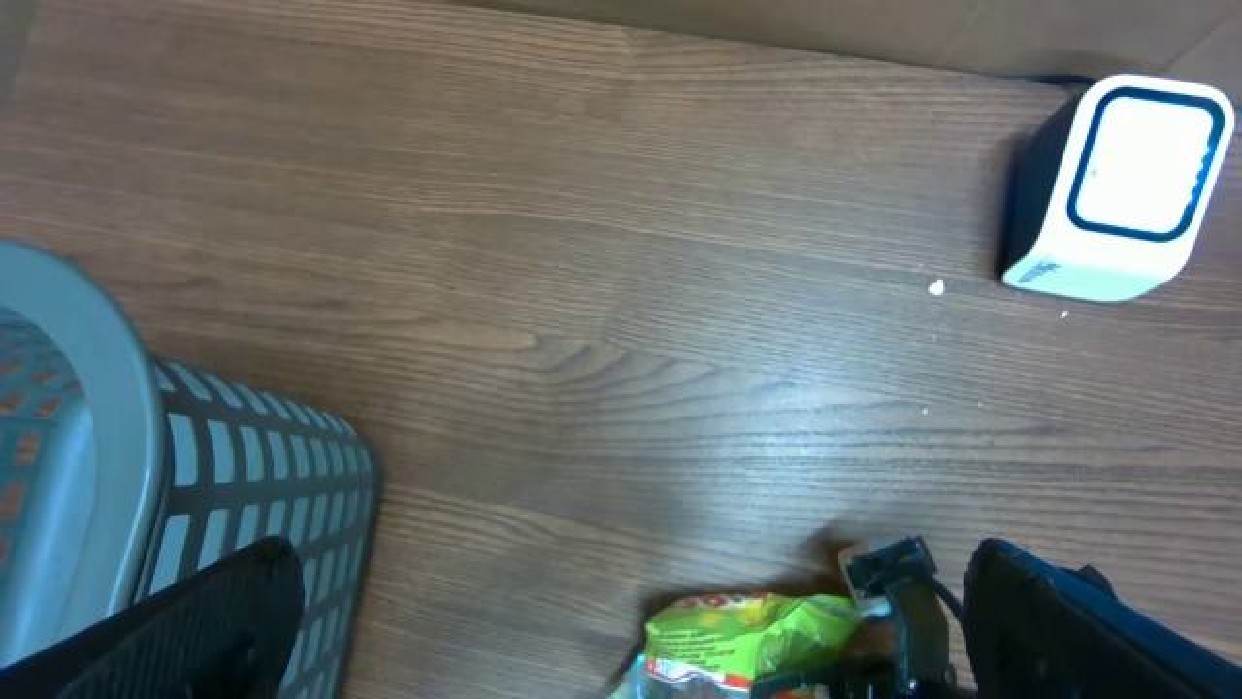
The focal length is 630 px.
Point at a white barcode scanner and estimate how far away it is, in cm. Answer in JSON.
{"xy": [1118, 167], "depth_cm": 37.9}
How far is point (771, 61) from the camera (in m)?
0.49
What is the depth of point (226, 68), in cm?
50.8
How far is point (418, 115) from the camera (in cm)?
49.3
